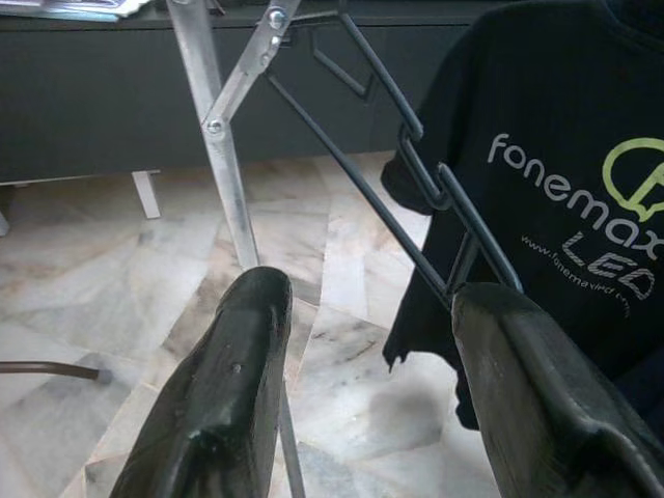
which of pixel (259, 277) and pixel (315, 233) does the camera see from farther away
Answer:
pixel (315, 233)
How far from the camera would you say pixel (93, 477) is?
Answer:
742 mm
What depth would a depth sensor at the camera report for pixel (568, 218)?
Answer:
439 mm
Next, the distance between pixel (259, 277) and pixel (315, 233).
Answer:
1142 mm
